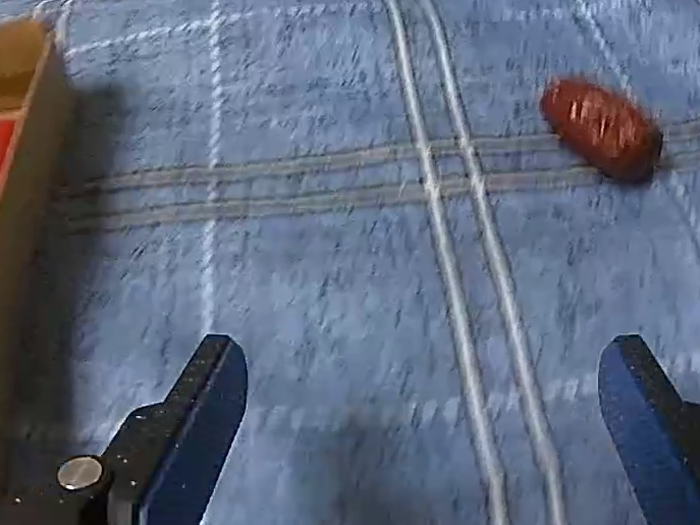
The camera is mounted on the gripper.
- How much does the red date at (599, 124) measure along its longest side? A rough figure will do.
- My estimate is 4 centimetres.
